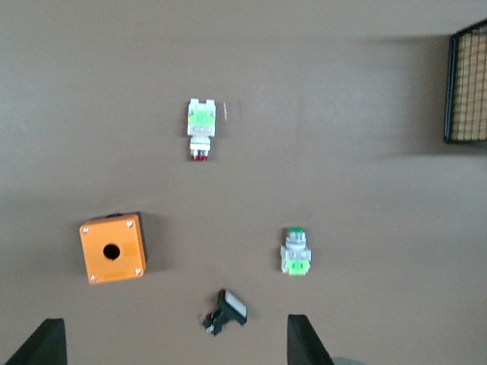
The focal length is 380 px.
1. How far forward of the tool tip is the orange box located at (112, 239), along the tool axis?
Options: 0.151 metres | 0.311 metres
0.311 metres
2. Is the orange box on the gripper's right or left side?
Options: left | right
left
